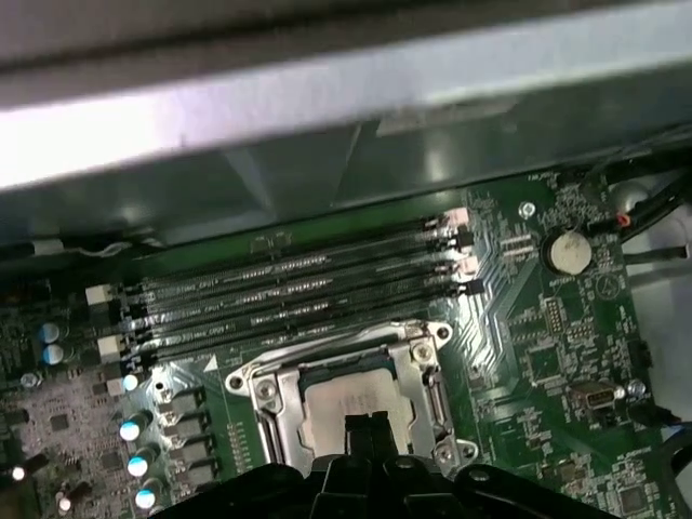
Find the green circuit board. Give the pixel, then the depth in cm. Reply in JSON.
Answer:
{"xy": [541, 325], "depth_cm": 20.0}

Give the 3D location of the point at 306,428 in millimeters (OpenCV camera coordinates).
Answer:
(-16, 70, 182)

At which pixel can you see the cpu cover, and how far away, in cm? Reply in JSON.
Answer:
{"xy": [271, 381], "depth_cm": 18.3}

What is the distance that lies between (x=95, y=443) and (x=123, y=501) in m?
0.027

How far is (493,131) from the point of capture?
0.109m

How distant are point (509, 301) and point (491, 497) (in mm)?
118

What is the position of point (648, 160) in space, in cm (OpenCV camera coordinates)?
(16.0, -5.4, 22.3)

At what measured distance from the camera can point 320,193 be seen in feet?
0.467

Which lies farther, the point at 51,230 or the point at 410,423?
the point at 410,423

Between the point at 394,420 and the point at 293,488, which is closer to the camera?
the point at 293,488

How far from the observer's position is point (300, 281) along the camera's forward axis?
188 millimetres

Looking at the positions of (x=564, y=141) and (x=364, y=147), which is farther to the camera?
(x=564, y=141)

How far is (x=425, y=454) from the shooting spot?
7.34 inches

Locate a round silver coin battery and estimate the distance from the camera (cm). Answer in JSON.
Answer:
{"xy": [564, 252], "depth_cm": 19.6}

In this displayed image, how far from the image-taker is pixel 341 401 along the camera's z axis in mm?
182

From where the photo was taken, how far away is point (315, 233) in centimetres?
18.9

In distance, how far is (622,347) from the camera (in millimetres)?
204

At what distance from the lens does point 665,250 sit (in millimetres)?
224

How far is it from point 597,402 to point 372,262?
11.8 centimetres

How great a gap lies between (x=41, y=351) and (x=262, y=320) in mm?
92
